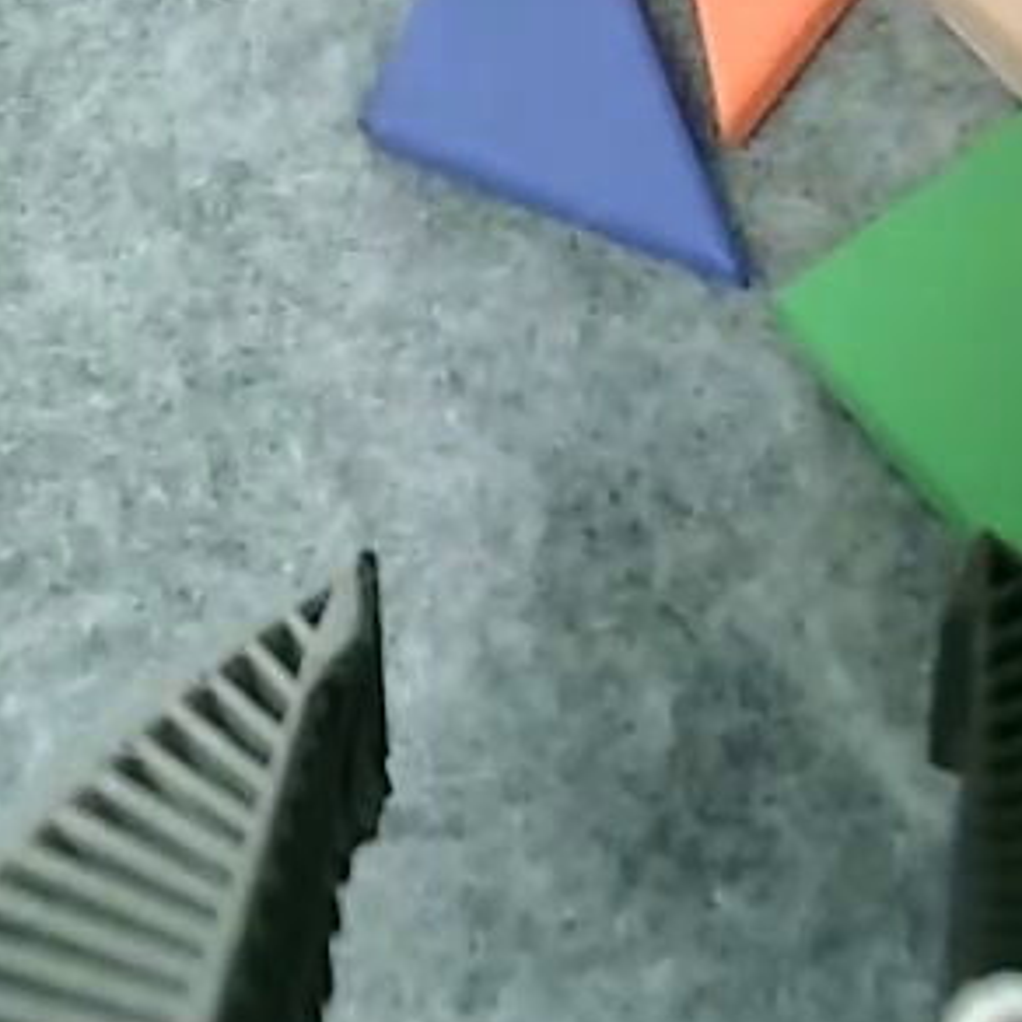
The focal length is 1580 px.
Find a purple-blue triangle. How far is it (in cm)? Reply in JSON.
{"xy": [526, 82], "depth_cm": 17.3}
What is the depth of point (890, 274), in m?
0.16
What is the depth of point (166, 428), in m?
0.18
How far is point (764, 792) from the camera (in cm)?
15.2
